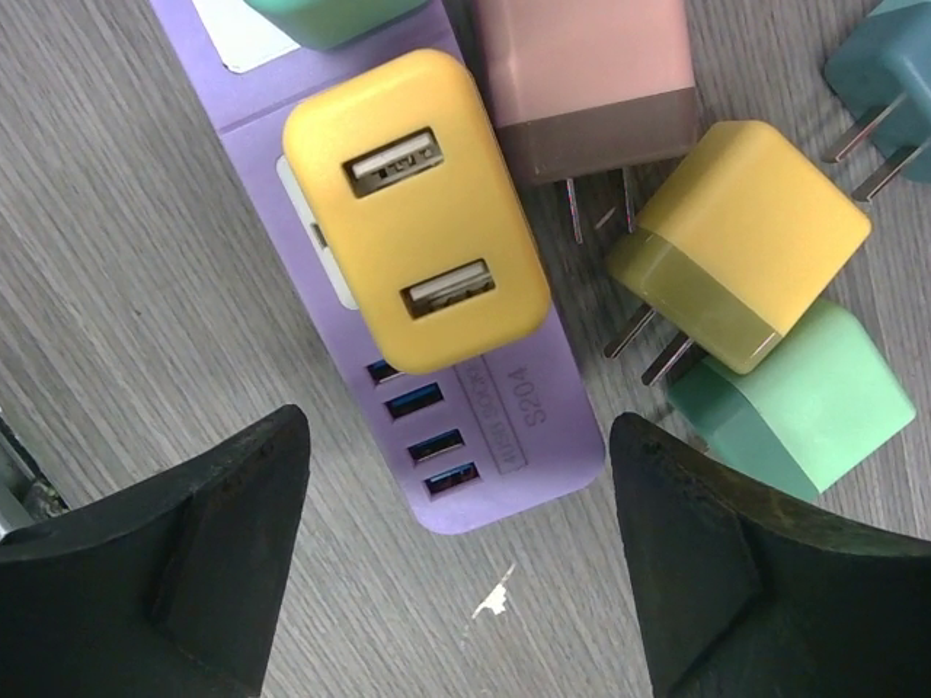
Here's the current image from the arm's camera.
After mirroring the image left-to-right, would the yellow plug at [392, 151] sit to the left or right of the teal plug at [790, 420]?
right
Suppose someone stood far beyond both objects, looking straight back toward the camera. Which would be nearer to them, the yellow plug at [392, 151] or the teal plug at [790, 420]?
the teal plug
Mirror this picture across its horizontal midline: is the teal plug at [790, 420] now right or left of centre?
right
If you slide a card upward over the picture from the bottom, which of the purple power strip or the yellow plug at [392, 151] disappears later?
the yellow plug
Towing the purple power strip and the yellow plug at [392, 151] away from the lens together, is the purple power strip the trailing one?
no
